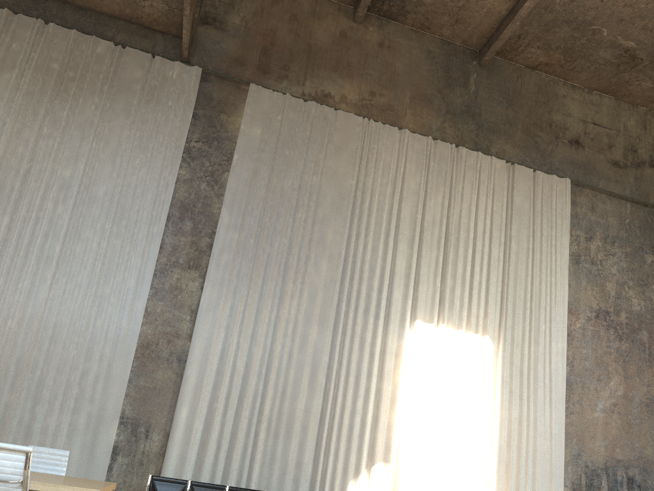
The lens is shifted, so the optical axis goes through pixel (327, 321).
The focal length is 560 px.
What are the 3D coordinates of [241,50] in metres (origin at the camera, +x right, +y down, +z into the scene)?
(-1.81, -5.72, 11.85)

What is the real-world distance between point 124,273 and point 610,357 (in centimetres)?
1038

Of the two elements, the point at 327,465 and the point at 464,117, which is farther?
the point at 464,117

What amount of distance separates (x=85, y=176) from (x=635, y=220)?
1240 centimetres

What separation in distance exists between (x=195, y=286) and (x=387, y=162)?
489 centimetres

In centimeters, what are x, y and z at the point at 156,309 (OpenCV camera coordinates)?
(-307, -21, 1012)

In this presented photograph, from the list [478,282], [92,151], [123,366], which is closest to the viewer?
[123,366]

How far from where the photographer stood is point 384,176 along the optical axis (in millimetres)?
11870

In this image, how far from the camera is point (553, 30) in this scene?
12.7 metres

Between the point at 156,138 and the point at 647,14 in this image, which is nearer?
the point at 156,138

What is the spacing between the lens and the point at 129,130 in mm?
10579

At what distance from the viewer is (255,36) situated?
39.4 ft

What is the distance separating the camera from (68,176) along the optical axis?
33.2 feet

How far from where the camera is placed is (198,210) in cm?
1077

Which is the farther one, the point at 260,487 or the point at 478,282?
the point at 478,282

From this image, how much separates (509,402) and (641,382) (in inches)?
141

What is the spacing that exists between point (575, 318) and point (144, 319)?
30.0 ft

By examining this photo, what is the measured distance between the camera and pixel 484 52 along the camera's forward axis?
523 inches

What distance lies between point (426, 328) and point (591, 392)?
409cm

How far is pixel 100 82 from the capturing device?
35.0 feet

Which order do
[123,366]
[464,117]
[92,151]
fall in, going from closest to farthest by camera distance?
[123,366]
[92,151]
[464,117]

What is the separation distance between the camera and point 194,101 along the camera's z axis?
1111 centimetres

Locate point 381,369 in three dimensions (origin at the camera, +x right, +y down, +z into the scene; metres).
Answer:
(1.05, 0.93, 10.83)
